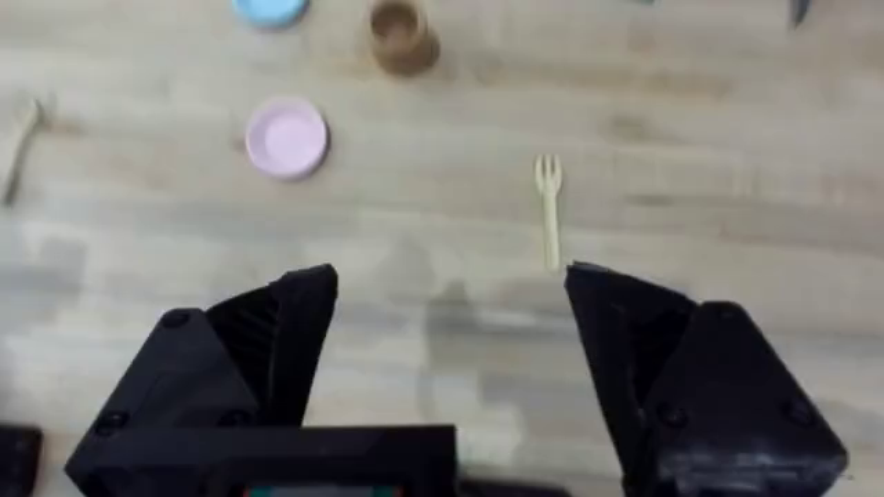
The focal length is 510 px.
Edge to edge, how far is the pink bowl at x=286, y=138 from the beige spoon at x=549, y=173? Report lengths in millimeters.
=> Approximately 201 millimeters
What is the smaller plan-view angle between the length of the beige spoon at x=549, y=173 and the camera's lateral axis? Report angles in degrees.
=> Approximately 89°
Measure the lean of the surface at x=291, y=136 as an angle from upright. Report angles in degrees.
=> Approximately 87°
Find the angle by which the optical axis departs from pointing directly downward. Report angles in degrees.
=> Approximately 7°
